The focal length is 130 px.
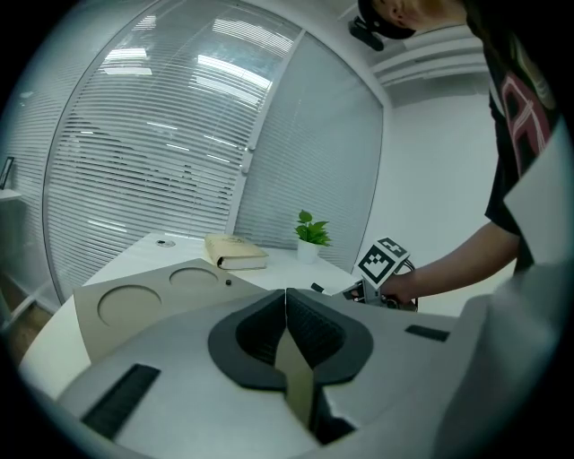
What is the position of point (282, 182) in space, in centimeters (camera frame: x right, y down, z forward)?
(-1.8, -22.3, 65.5)

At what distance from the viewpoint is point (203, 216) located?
507 mm

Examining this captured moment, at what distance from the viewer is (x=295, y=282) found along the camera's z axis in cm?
38.5

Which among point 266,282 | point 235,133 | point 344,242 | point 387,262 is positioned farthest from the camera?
point 344,242

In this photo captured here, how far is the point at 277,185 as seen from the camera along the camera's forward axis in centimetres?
64.4

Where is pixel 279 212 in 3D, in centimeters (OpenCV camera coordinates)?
(-3.7, -7.6, 67.8)

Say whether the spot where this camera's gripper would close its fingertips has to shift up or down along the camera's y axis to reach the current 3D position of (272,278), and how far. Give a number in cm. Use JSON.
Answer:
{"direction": "down", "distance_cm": 9.6}

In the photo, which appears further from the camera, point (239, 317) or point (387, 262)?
point (387, 262)

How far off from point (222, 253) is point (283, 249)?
0.42 m

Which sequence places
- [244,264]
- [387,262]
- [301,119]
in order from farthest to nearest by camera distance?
[301,119] > [244,264] > [387,262]

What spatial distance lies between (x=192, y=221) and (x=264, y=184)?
13.96 inches

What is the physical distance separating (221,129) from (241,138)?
0.307ft

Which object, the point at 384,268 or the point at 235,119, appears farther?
the point at 235,119

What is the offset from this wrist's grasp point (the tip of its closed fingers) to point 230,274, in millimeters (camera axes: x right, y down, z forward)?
(-116, 40, 134)

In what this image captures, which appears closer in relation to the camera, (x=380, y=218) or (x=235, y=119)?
(x=235, y=119)

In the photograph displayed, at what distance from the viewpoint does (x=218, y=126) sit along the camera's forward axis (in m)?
0.46

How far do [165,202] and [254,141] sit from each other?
1.471 feet

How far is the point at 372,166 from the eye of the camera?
1.04 metres

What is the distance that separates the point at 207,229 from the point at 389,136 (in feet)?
5.92

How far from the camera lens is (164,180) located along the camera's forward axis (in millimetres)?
403

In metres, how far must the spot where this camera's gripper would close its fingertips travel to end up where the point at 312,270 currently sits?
0.43

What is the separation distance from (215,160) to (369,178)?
3.787 ft

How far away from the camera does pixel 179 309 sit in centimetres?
11.9

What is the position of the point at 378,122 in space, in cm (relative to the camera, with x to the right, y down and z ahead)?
(94.1, -107.0, 101.2)

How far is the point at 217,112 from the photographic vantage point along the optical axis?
435 millimetres

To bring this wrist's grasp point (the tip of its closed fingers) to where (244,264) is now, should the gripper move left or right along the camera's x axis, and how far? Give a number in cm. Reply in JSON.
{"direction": "left", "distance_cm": 13.1}

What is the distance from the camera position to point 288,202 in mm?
693
